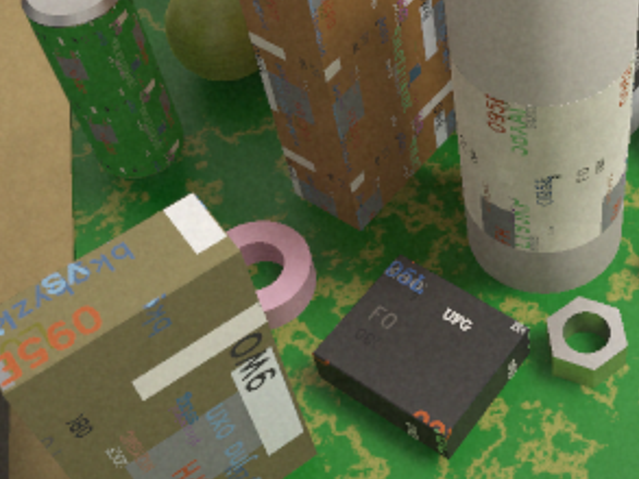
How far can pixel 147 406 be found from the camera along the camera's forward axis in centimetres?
48.5

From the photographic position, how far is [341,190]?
0.649 metres

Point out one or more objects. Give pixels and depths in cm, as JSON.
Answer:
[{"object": "nut", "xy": [585, 362], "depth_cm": 57.7}, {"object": "box", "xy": [151, 379], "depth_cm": 47.5}]

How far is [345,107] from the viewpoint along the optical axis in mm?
595

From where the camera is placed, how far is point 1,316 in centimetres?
45.0

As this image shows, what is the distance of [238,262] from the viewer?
455 millimetres

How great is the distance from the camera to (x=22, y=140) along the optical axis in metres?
1.984

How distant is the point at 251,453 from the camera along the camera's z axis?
0.558m
